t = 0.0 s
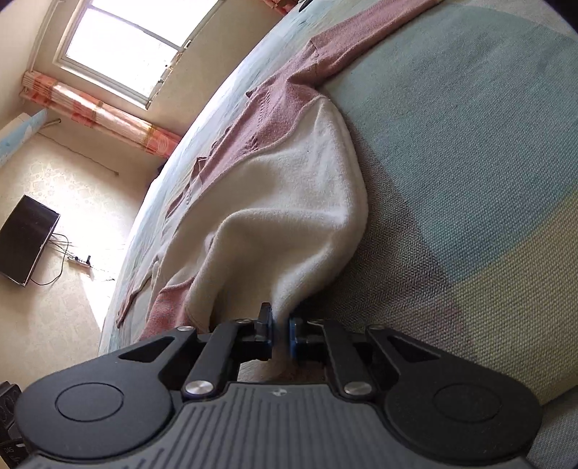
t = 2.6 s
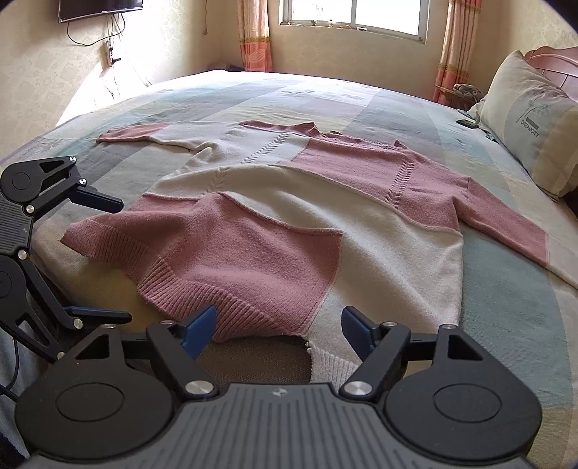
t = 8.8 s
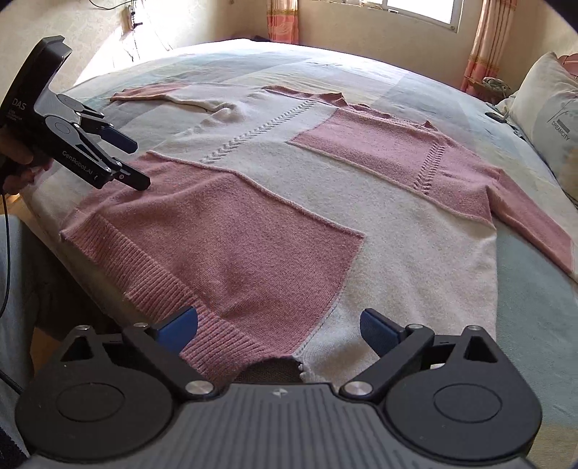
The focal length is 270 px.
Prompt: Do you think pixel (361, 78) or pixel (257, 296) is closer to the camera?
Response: Pixel (257, 296).

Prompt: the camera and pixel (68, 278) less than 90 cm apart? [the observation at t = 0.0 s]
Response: No.

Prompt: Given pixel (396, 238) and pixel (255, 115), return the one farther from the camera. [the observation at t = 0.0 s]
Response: Pixel (255, 115).

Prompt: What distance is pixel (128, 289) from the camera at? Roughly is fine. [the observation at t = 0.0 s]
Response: 72 cm.

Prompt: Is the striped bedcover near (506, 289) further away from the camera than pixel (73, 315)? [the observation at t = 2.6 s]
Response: Yes.

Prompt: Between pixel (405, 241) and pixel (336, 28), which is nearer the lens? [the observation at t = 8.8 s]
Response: Pixel (405, 241).

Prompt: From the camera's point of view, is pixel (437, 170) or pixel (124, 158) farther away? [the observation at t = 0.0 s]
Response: Pixel (124, 158).

